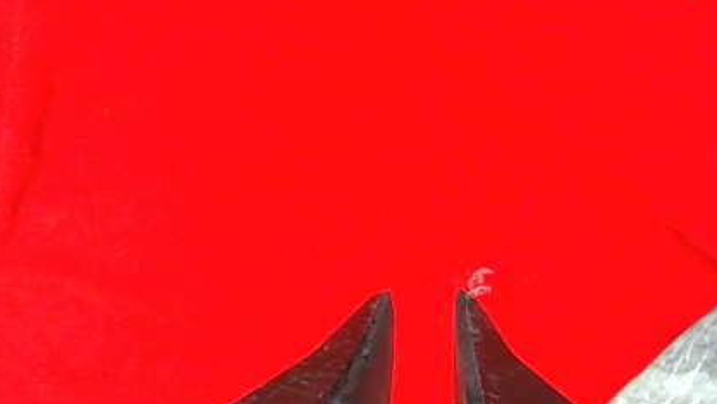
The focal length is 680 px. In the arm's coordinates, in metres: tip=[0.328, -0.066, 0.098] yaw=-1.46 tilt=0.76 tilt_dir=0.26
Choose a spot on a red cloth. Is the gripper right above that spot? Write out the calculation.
Red cloth: at (227, 78)
Where the gripper would land: (467, 249)
Gap right in the picture: about -0.085 m
Gap up in the picture: about 0.060 m
Picture right, in the arm's axes = (cos(yaw), sin(yaw)) = (cos(-1.46), sin(-1.46)) = (0.111, -0.994)
Picture up, in the arm's axes = (-sin(yaw), cos(yaw)) = (0.994, 0.111)
Move = gap right * picture right + gap up * picture up = -0.085 * (0.111, -0.994) + 0.060 * (0.994, 0.111) = (0.050, 0.091) m
Goal = tip + move = (0.328, -0.066) + (0.050, 0.091) = (0.378, 0.025) m
Length of the move = sqrt(0.050^2 + 0.091^2) = 0.104 m
Lined up (within 0.02 m)? 0.104 >= 0.02, so no
